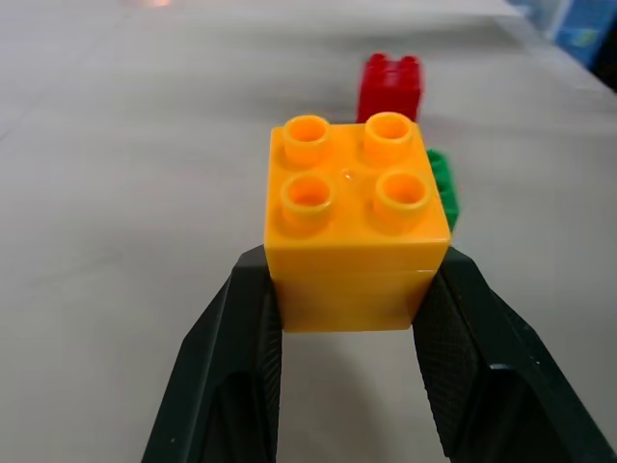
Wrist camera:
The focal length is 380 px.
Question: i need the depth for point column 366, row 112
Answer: about 19.2 cm

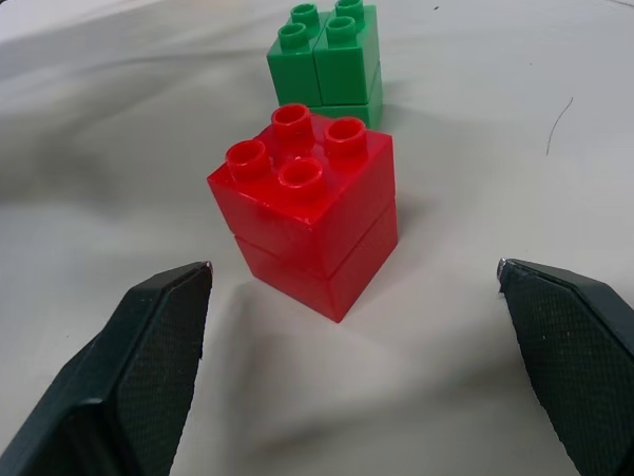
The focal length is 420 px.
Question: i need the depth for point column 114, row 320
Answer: about 6.6 cm

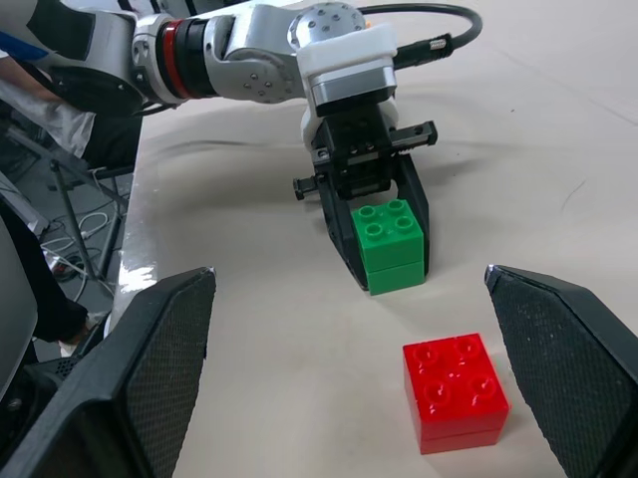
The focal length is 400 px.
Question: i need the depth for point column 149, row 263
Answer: about 27.2 cm

